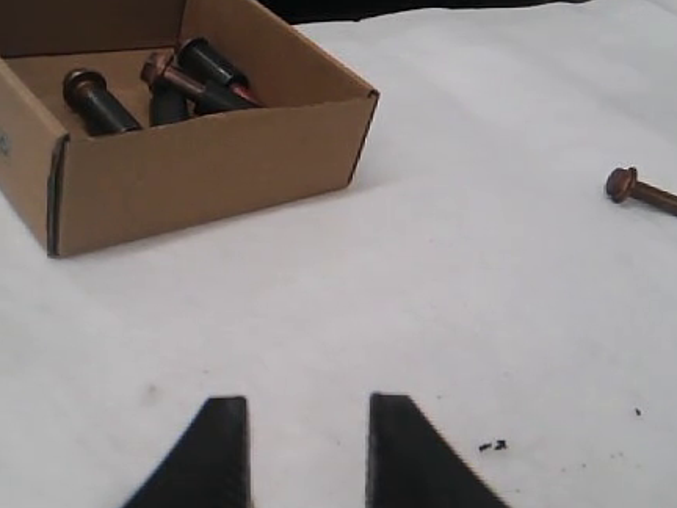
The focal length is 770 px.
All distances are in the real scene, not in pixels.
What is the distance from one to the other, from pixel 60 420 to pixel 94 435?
0.036ft

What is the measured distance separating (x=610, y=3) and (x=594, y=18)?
0.07 metres

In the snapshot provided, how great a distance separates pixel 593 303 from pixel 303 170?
5.45 inches

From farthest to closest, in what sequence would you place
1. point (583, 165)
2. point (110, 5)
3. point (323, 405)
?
1. point (583, 165)
2. point (110, 5)
3. point (323, 405)

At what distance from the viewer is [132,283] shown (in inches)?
10.86

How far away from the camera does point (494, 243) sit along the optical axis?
0.36 meters

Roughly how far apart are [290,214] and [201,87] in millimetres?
83

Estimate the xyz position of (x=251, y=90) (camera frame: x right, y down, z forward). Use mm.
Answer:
(-45, -85, 396)

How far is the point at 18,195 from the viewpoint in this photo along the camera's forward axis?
0.28m

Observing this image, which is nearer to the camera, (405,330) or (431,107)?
(405,330)

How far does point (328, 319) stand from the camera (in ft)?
0.95

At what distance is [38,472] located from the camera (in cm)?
20.8

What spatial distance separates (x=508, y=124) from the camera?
1.546ft

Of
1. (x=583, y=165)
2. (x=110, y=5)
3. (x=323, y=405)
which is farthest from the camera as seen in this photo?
(x=583, y=165)

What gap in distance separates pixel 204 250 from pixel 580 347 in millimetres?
155

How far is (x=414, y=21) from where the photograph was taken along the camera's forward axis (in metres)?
0.58

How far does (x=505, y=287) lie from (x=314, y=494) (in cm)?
14.5

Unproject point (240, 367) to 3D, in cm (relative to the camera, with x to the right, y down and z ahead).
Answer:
(-3.3, 3.8, 25.8)

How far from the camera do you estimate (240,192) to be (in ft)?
1.04

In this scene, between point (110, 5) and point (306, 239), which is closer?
point (306, 239)

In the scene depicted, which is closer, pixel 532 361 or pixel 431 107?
pixel 532 361

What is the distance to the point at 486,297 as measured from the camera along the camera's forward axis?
0.33m

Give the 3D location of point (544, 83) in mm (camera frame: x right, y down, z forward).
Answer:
(141, -117, 541)
